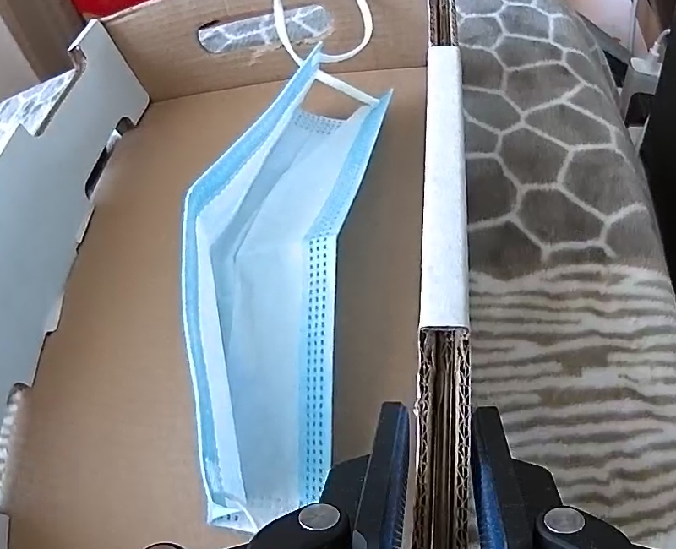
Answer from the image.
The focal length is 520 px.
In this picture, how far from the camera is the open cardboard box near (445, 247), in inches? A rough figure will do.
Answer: 4
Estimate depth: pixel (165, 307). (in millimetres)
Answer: 192
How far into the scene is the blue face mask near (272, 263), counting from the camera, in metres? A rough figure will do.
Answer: 0.17
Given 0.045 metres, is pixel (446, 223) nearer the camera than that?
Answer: No
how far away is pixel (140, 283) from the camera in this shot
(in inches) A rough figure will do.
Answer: 8
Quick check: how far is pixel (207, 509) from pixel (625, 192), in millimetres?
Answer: 185
